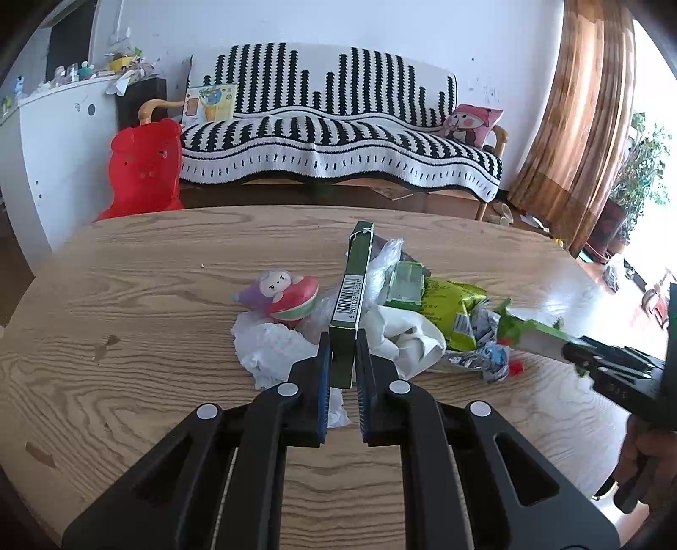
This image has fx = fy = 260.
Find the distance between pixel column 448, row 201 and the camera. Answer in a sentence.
It's about 143.8cm away.

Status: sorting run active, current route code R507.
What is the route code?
The route code is R507.

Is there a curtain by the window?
Yes, a brown curtain hangs beside the window.

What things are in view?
Table, sofa, cushion, red chair, curtain, plant, toy, wrappers, box, grippers.

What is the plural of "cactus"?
The plural of "cactus" is "cacti" or "cactuses".

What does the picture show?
A gripper holds a slim green box above a wooden table with a pile of wrappers and a small toy, with a patterned sofa behind it.

